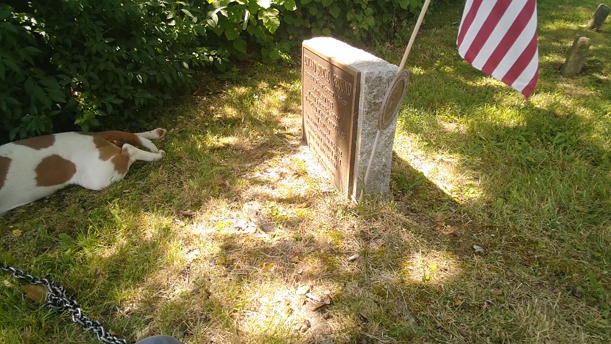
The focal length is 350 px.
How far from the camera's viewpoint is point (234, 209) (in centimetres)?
299

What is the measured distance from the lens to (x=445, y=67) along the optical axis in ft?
19.0

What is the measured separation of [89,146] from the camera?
321 cm

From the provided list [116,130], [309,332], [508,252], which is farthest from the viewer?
[116,130]

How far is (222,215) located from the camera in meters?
2.93

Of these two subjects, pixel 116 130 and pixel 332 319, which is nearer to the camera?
pixel 332 319

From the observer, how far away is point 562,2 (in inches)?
369

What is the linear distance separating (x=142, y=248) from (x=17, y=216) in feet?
4.30

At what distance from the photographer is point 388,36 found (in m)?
6.76

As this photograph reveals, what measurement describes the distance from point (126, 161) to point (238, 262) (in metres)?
1.65

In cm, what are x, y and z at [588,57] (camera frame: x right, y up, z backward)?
(447, 181, -560)

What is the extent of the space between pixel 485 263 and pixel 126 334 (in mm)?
2308

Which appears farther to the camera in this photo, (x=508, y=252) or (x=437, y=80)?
(x=437, y=80)

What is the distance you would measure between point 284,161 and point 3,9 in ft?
8.44

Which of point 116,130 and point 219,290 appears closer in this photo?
point 219,290

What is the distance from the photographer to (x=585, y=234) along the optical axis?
2596 millimetres

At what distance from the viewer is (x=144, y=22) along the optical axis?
12.6ft

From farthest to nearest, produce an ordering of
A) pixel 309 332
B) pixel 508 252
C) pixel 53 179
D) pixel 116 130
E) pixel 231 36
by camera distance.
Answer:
pixel 231 36
pixel 116 130
pixel 53 179
pixel 508 252
pixel 309 332

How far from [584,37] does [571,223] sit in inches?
148

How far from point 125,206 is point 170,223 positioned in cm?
50

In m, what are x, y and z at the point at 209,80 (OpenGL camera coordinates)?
(-1.48, 1.41, -5.49)

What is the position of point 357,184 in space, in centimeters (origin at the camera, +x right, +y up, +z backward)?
(42, -10, -282)

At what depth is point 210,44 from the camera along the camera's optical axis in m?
5.41
